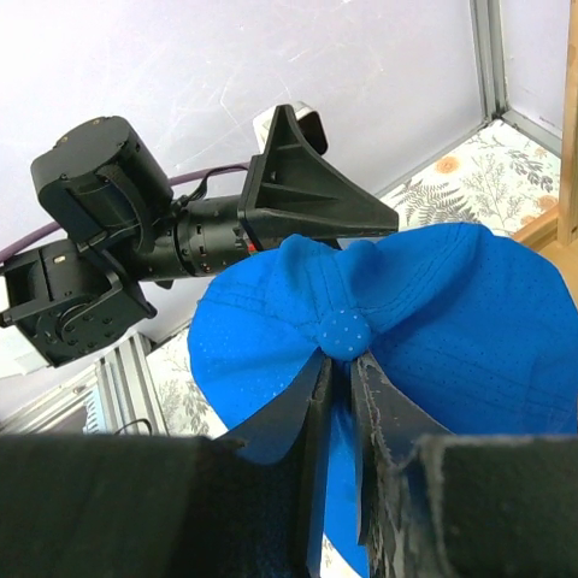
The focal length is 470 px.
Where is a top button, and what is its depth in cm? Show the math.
Pixel: (344, 336)
Opposite edges: (317, 335), (371, 335)
Size in pixels = 371 - 317 = 54 px
True size ≈ 1.6 cm
Distance from the camera = focal length * true size / size in pixels = 470 * 1.6 / 54 = 13.9 cm
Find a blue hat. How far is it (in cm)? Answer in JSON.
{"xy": [467, 318], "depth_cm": 16.7}
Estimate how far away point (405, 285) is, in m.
0.16
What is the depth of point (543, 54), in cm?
65.4
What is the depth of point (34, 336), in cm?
30.7
